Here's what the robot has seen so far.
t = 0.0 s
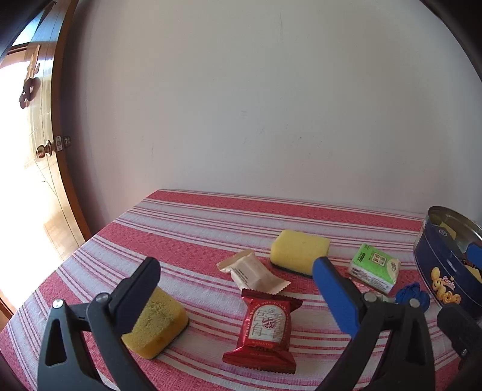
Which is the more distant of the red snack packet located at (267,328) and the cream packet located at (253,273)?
The cream packet
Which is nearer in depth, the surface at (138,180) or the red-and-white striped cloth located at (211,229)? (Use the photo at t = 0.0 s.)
The red-and-white striped cloth located at (211,229)
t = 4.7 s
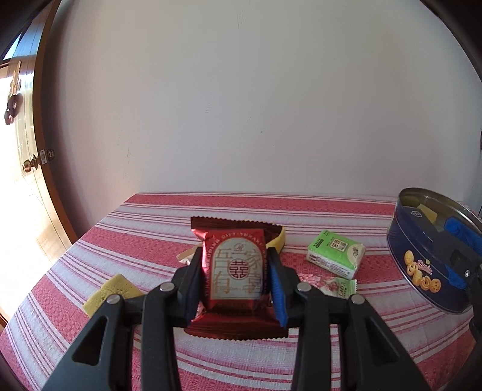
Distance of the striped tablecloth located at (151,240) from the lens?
About 287 millimetres
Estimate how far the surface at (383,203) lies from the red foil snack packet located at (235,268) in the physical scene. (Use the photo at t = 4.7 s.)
About 424 millimetres
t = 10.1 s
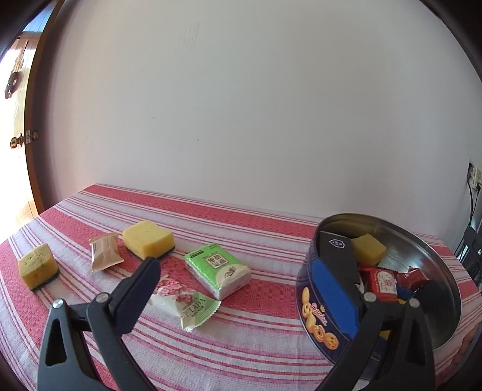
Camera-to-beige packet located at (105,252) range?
About 199 millimetres
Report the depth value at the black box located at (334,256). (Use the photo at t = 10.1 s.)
About 178 millimetres
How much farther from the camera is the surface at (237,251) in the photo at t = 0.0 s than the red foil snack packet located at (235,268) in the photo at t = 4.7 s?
160 millimetres
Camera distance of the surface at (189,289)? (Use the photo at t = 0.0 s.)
About 197 millimetres
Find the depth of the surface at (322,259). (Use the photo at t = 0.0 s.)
About 101 millimetres
